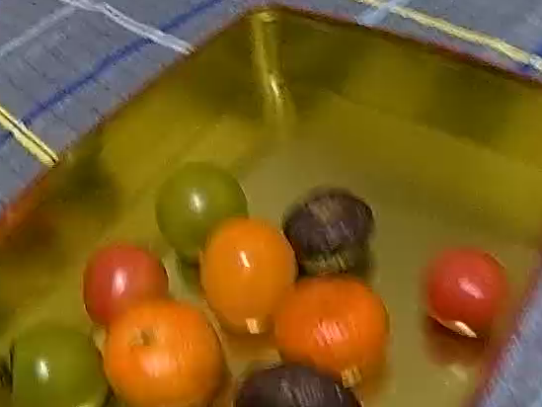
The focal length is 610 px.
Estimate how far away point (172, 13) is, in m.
0.385
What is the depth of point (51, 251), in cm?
23.4
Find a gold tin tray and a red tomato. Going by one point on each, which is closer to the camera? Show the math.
Gold tin tray: pixel (411, 96), depth: about 28.0 cm
Red tomato: pixel (465, 288), depth: about 20.7 cm
Depths: 20.7 < 28.0
Answer: red tomato
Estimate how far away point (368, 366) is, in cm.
19.5
